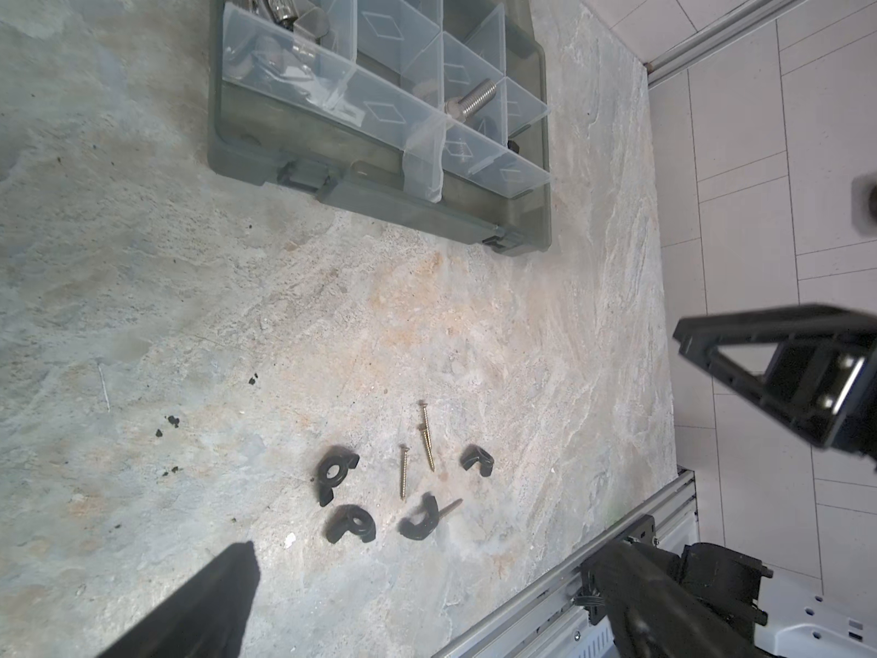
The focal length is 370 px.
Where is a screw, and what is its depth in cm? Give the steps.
Pixel: (422, 401)
Endpoints: (422, 401), (431, 469)
Span in the image = sqrt((431 - 422)^2 + (469 - 401)^2) = 69 px
Real span: about 5.6 cm
Depth = focal length * real span / span in the image = 370 * 5.6 / 69 = 30.0 cm
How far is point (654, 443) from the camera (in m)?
0.622
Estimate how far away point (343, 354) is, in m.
0.277
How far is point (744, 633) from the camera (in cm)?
38.7
